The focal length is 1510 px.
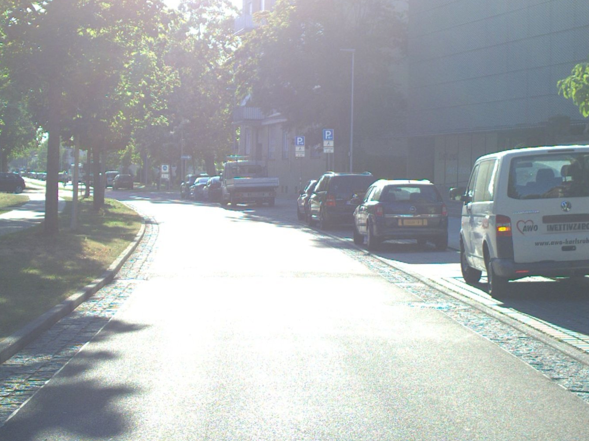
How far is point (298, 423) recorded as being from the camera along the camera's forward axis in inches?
349

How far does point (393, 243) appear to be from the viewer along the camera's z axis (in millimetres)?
33575

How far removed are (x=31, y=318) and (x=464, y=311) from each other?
18.3 ft

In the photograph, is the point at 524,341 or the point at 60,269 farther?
the point at 60,269

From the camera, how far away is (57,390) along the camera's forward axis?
34.4 ft

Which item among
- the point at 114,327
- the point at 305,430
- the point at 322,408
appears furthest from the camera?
the point at 114,327

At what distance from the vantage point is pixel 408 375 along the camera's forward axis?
11.4m

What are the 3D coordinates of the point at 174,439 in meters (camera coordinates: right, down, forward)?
(-0.68, 1.23, 8.52)

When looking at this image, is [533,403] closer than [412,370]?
Yes

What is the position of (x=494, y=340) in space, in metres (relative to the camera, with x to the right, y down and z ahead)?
(1.89, 1.13, 14.25)

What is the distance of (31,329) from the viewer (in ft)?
46.0

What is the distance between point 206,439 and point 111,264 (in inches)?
619

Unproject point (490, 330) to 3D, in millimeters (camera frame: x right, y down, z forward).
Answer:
(1996, 1115, 15373)

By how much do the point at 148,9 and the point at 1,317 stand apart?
47.1ft

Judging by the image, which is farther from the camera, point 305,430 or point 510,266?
point 510,266

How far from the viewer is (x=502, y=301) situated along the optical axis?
62.8 ft

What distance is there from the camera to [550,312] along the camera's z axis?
57.8ft

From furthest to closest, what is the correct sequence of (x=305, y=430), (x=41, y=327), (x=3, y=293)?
(x=3, y=293)
(x=41, y=327)
(x=305, y=430)

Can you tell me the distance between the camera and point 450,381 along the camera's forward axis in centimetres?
1119

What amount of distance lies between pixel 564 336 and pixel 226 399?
5737 millimetres

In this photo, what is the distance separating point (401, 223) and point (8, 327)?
1853cm

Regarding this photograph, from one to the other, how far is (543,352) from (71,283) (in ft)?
26.8

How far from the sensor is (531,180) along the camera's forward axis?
19367 millimetres
